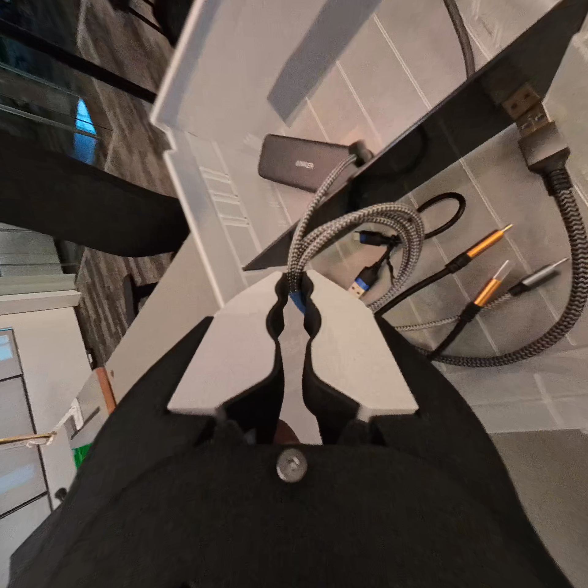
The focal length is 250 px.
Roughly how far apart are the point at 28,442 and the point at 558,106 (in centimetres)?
214.5

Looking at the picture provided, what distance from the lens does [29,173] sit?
577 millimetres

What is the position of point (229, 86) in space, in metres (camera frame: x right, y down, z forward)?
(-0.051, -0.164, 0.196)

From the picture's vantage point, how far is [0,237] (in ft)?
11.646

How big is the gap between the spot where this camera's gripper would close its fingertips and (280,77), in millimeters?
185

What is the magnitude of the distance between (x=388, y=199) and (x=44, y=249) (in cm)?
545.9

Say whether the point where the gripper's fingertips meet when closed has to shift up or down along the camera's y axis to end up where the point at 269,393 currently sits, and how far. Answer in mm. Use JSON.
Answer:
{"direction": "down", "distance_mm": 39}

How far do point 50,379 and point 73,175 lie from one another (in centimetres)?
439.0

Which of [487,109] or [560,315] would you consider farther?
[560,315]

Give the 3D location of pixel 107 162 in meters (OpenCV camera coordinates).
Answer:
(-1.963, -1.381, 2.590)

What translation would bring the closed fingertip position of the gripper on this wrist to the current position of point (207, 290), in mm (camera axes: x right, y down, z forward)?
(-201, 2, 427)

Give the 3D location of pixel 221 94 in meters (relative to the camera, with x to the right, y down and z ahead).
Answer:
(-0.058, -0.160, 0.198)

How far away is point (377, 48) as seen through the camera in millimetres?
182

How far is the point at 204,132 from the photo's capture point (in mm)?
221

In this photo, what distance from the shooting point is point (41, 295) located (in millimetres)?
3635

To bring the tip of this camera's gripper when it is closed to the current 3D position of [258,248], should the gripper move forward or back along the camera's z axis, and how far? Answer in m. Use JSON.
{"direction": "forward", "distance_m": 0.073}

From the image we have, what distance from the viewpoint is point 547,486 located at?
0.508 ft

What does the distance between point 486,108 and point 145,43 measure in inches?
108.88

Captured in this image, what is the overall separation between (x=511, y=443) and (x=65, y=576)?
22.7cm

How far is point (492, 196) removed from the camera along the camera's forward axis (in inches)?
6.01

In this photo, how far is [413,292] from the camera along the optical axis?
0.173 meters

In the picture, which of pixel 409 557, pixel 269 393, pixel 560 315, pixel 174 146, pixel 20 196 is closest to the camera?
pixel 409 557

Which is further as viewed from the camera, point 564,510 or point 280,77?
point 280,77

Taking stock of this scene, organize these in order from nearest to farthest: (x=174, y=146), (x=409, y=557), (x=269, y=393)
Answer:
(x=409, y=557) < (x=269, y=393) < (x=174, y=146)

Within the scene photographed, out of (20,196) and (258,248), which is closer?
(258,248)

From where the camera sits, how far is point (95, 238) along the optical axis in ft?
2.791

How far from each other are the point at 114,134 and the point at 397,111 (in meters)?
3.195
